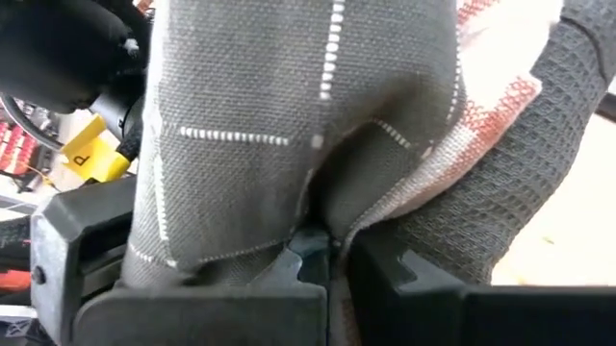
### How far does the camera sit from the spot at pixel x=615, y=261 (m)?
0.287 meters.

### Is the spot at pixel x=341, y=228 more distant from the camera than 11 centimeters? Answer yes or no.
No.

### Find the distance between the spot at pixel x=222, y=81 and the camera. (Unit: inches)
2.4 inches.

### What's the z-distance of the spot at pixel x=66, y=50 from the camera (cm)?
14.2 centimeters.

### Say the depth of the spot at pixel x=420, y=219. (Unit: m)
0.099 meters.

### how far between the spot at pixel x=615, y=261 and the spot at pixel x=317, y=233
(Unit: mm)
353 millimeters.

